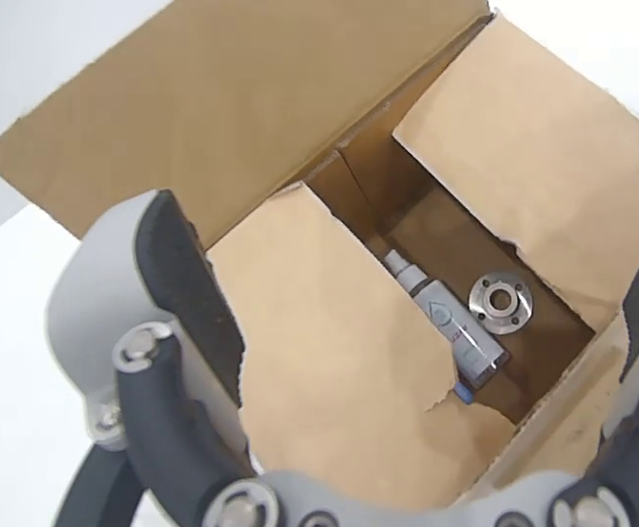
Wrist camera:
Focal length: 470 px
The spot at (491, 218) — depth?
29.4 centimeters.
Where in the image can you see the small metal disc?
(503, 301)
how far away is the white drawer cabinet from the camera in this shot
This photo doesn't show any white drawer cabinet.
